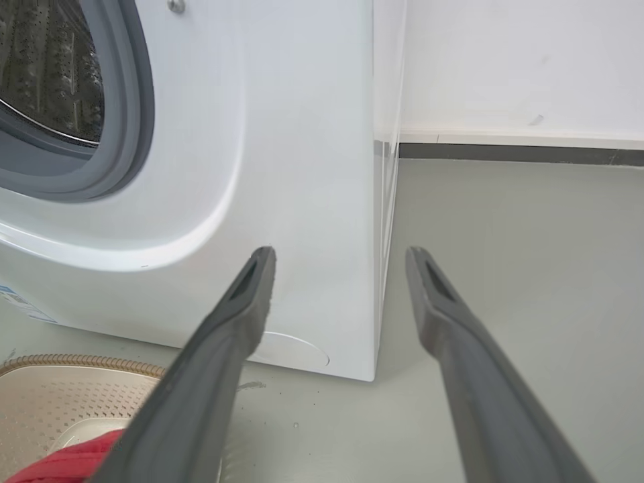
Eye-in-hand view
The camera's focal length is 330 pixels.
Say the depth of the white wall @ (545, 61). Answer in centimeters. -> Roughly 61.5 centimeters.
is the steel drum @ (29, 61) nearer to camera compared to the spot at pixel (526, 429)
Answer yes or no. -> no
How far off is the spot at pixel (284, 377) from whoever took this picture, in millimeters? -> Close to 497 millimeters.
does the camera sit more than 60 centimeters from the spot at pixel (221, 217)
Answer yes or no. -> no
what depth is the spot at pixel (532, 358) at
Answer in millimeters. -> Somewhere near 468 millimeters.
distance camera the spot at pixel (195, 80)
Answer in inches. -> Close to 7.8 inches.
